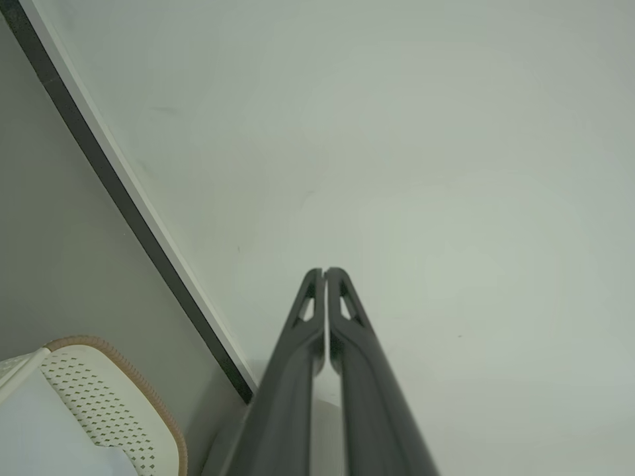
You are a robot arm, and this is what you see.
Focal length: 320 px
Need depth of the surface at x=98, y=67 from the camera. 516 millimeters
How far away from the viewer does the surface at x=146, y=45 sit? 495 millimeters
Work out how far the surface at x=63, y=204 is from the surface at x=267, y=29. 429 millimeters
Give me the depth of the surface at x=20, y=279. 435 millimeters
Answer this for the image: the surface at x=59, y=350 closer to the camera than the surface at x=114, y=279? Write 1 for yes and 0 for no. 1
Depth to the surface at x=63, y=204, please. 523 millimeters
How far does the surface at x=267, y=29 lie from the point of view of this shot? 471 millimeters
